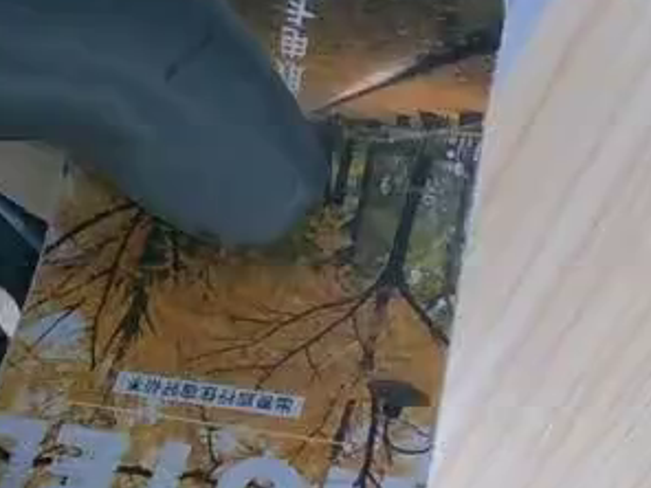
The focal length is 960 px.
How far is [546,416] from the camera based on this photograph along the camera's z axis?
0.609 ft

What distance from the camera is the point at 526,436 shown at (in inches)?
7.35

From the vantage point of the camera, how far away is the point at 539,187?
168 mm

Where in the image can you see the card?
(247, 280)

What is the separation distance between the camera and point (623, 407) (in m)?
0.188

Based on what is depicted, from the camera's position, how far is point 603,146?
167 mm

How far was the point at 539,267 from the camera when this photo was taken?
0.569ft

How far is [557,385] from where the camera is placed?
18.3cm

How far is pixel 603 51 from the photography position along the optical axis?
0.161 metres

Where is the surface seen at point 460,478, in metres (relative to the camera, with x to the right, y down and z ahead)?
(0.027, 0.047, 0.188)
